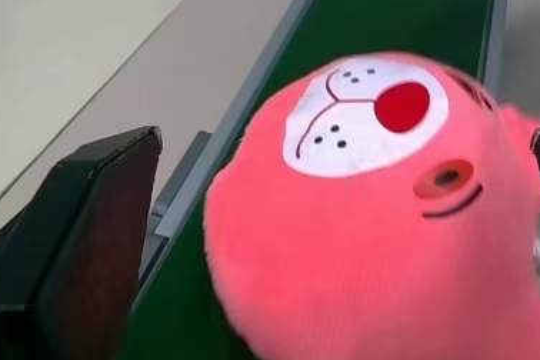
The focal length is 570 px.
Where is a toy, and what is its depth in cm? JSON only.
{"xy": [393, 225], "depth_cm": 13.0}
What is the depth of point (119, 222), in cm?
7.9
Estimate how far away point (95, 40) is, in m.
0.329
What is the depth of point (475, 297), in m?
0.125
